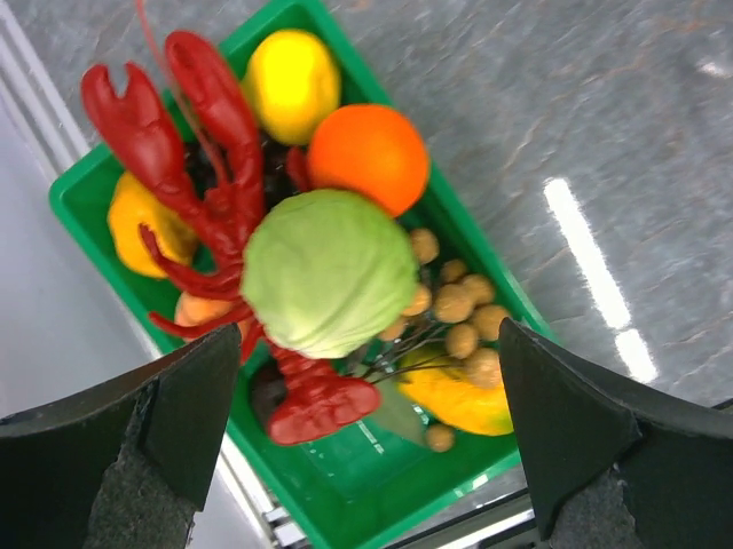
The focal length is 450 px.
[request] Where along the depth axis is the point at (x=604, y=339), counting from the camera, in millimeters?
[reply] 382 mm from the camera.
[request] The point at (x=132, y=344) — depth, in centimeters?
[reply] The depth is 41.9 cm.
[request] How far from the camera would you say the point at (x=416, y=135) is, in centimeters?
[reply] That's 27.4 cm.
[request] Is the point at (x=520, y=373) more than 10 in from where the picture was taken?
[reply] No
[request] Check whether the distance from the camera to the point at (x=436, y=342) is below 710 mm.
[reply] Yes
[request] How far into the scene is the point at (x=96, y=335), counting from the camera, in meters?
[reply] It's about 0.394 m away.
